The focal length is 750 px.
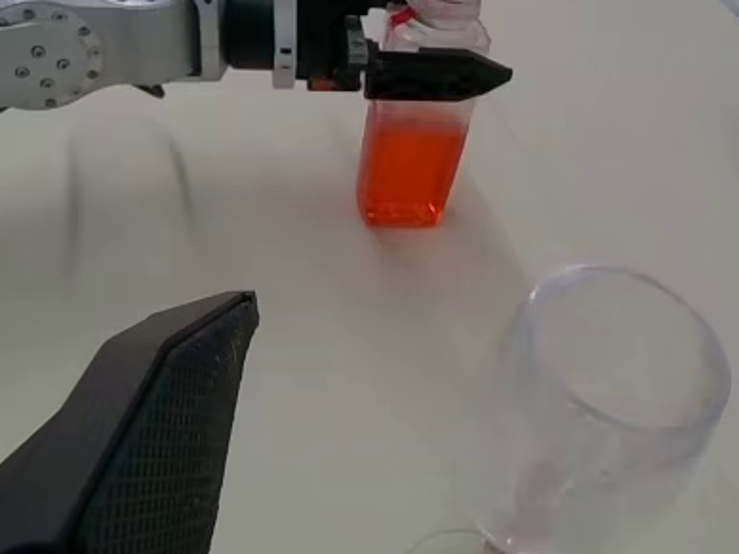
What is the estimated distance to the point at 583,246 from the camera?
0.479 m

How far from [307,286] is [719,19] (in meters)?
0.629

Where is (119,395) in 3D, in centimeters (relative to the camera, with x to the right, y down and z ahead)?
(-2.3, 1.1, 7.2)

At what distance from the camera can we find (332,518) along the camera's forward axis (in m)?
0.323

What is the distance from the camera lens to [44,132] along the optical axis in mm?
473

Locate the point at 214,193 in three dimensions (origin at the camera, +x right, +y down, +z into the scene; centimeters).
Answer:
(-9.2, -5.0, 45.8)

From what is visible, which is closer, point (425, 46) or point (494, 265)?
point (425, 46)

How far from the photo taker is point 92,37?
34.1 centimetres

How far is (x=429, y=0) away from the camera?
0.356m

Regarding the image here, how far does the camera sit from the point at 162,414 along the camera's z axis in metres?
0.074

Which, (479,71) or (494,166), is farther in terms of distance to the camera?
(494,166)

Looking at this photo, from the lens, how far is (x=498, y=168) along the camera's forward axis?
1.718 ft

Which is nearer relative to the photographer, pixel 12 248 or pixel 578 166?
pixel 12 248

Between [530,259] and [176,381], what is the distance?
1.322 ft

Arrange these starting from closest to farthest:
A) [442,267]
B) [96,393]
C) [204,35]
[96,393], [204,35], [442,267]

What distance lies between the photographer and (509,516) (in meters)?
0.208

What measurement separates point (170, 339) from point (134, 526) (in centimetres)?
2.0

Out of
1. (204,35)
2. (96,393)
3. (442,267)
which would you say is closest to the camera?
(96,393)

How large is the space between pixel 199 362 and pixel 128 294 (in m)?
0.326

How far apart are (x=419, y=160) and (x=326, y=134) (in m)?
0.113

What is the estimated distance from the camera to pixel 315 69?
376mm

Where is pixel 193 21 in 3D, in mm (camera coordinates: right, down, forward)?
(-82, -120, 354)

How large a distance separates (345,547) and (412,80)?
0.216 metres
